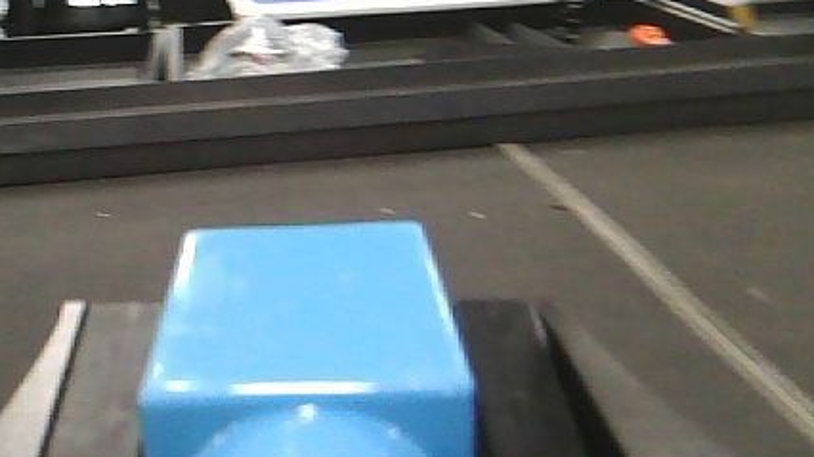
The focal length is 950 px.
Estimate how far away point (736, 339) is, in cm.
72.6
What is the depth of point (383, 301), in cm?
9.4
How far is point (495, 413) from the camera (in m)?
0.094
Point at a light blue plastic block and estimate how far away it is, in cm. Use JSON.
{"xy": [306, 402], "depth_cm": 8.0}
